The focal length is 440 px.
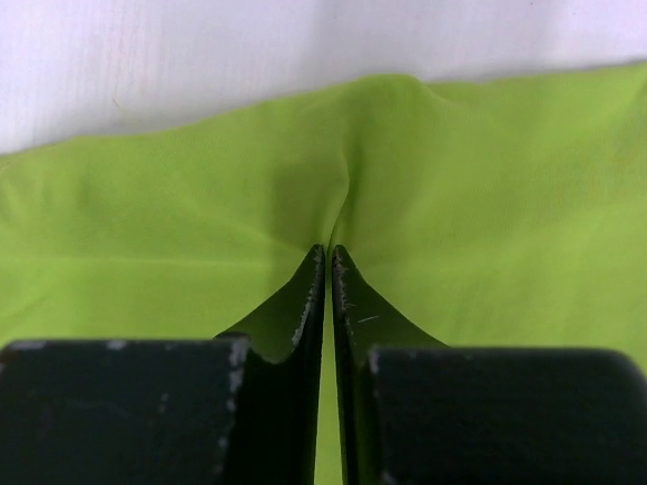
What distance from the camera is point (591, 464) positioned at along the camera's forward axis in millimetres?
30

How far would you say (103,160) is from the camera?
6.16 inches

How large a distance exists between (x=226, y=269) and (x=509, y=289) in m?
0.105

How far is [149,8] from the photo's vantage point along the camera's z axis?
5.77 inches

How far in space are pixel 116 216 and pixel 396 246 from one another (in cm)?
10.6

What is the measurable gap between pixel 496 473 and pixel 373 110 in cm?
13.2

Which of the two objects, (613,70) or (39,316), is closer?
(613,70)

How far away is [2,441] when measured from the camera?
1.23 inches

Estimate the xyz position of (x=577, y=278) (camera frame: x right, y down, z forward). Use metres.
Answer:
(0.092, 0.013, 0.155)

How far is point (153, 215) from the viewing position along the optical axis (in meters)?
0.163

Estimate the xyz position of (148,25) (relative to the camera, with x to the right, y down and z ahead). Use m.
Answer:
(-0.060, -0.075, 0.147)

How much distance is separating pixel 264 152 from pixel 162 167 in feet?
0.124

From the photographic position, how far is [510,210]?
0.497 ft

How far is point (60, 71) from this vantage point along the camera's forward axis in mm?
153

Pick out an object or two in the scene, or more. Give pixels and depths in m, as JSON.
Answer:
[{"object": "lime green cloth", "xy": [501, 211], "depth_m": 0.151}]

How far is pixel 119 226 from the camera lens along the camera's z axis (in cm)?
16.6
